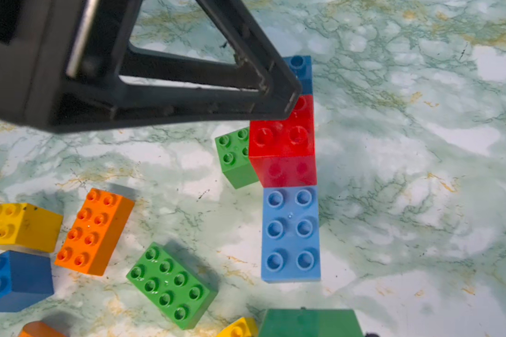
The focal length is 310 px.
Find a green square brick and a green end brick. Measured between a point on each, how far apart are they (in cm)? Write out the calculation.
Green square brick: pixel (232, 142), depth ≈ 25.3 cm
Green end brick: pixel (180, 294), depth ≈ 23.1 cm
Offset across the image ≈ 11.4 cm
Depth offset = 25.3 - 23.1 = 2.2 cm
Distance = √(offset across the image² + depth offset²) = √(11.4² + 2.2²) = 11.6 cm
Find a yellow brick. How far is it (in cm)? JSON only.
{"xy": [20, 227], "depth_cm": 23.8}
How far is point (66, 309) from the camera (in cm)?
25.0
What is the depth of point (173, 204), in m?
0.277
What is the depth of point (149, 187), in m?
0.284
